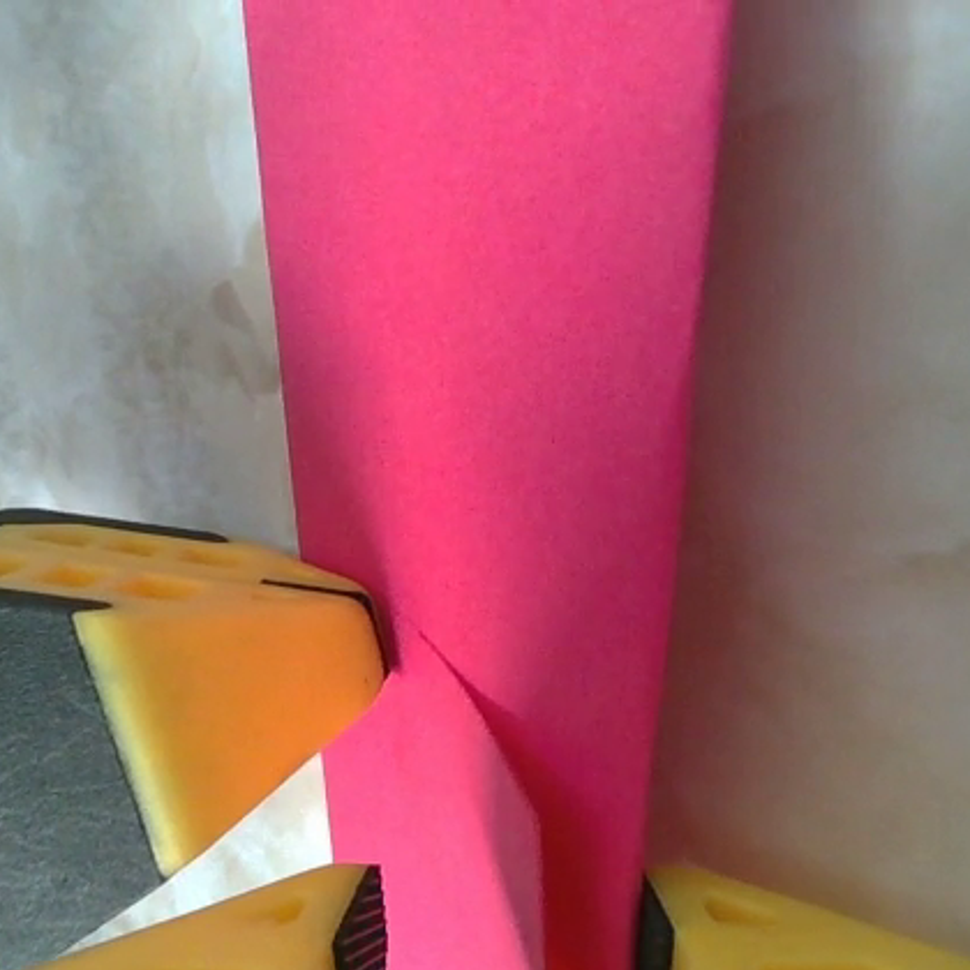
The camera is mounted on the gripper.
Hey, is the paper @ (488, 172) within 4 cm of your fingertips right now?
No

